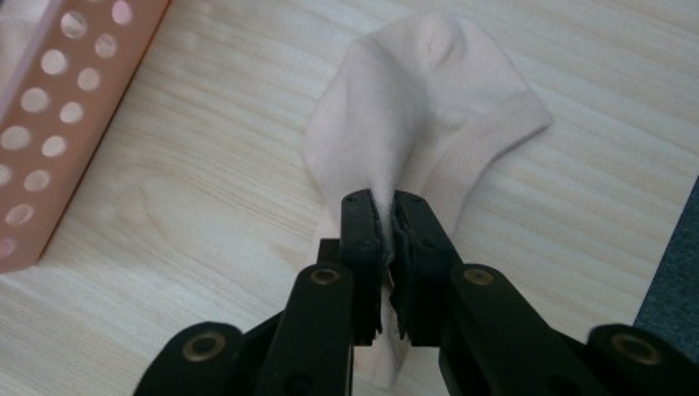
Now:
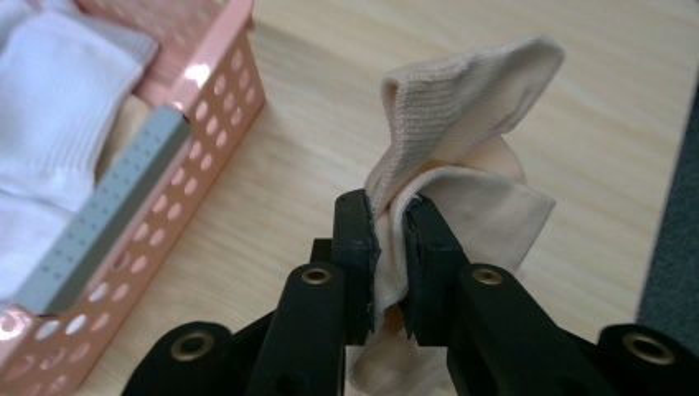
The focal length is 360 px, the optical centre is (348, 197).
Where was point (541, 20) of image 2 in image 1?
out of view
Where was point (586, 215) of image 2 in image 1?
[650, 29]
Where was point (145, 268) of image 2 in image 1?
[85, 121]
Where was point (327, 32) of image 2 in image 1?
out of view
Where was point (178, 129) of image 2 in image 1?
out of view
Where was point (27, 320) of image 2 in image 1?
out of view
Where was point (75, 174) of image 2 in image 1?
out of view
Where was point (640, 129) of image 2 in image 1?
out of view
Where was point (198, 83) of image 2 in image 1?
out of view
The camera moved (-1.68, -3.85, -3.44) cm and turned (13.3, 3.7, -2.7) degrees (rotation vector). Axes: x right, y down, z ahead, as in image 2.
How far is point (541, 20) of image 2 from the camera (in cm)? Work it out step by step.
Match in image 1: out of view, so can't triangulate
Depth by eye ≈ 24.6 cm
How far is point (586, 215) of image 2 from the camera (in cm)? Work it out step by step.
Match in image 1: (650, 29)
Lens distortion: small
With the camera's turn undone = (650, 29) rotated by (-13.3, -3.7, 2.7) degrees = (599, 140)
Disparity in y = 140 - 215 = -75 px
Pixels from centre = 140 - 197 = -57 px
Depth = (focal length * move down - pixels from centre * move ahead) / disparity = (360 * (-3.85) - (-57) * (-3.44)) / (-75) = (-1386 - 196.08) / (-75) = -1582.08 / (-75) = 21.1 cm
